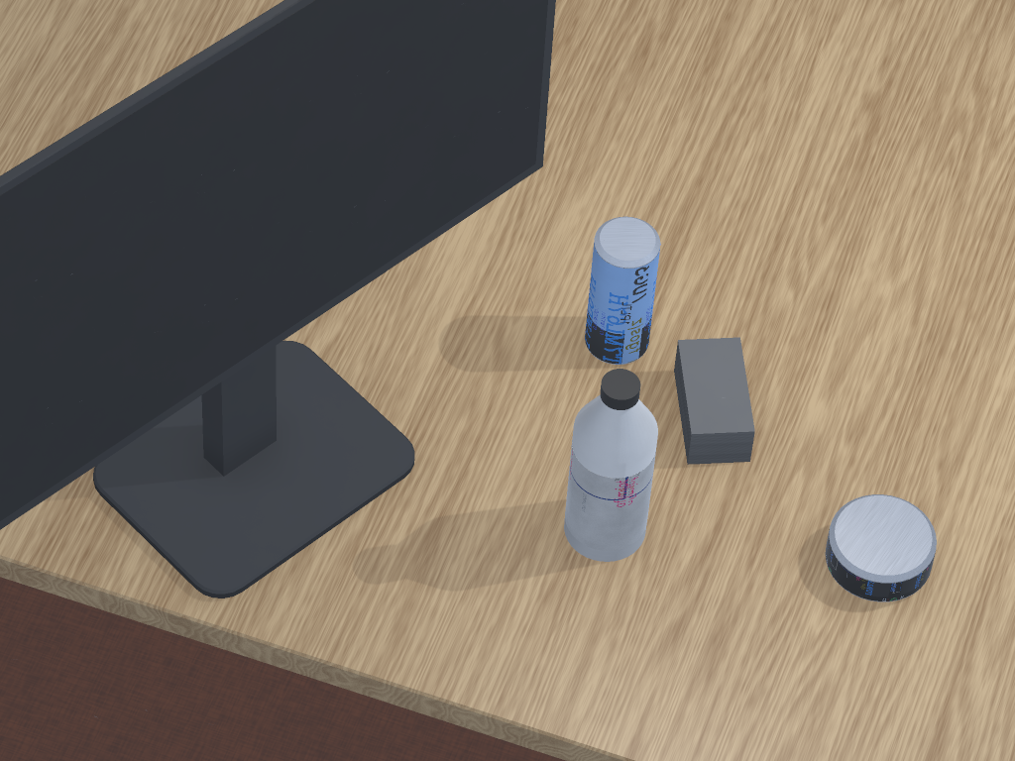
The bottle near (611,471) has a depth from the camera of 2.94 metres.
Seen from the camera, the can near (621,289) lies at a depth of 3.08 metres.
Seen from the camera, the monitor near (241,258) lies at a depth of 2.85 metres.
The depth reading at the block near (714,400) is 3.09 metres.
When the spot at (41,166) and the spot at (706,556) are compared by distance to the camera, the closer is the spot at (41,166).
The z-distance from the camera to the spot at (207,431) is 3.04 metres.
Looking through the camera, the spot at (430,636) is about 2.99 metres away.
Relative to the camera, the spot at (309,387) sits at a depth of 3.12 metres.
